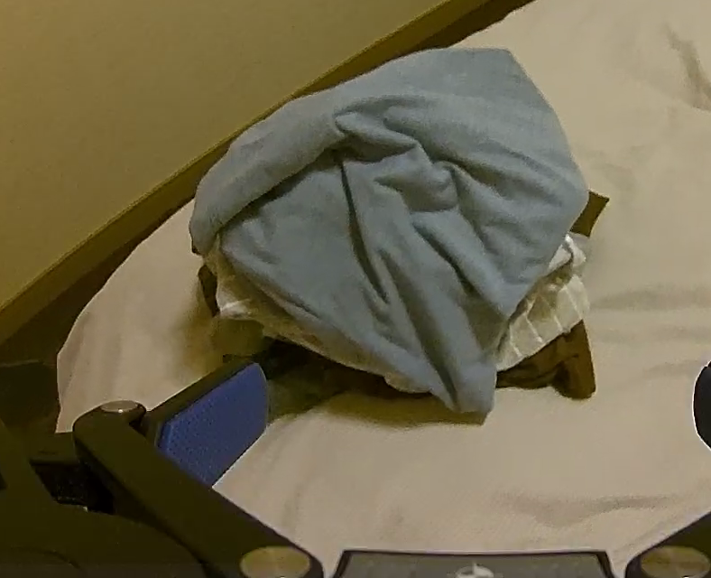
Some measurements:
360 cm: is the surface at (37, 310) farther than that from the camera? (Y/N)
N

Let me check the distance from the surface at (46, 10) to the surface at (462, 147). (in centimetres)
117 cm

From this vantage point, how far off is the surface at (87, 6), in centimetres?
126 cm

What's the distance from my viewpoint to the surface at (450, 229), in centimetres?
42 cm

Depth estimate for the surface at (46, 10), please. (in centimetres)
121 cm

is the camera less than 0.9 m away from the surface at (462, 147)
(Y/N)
Y

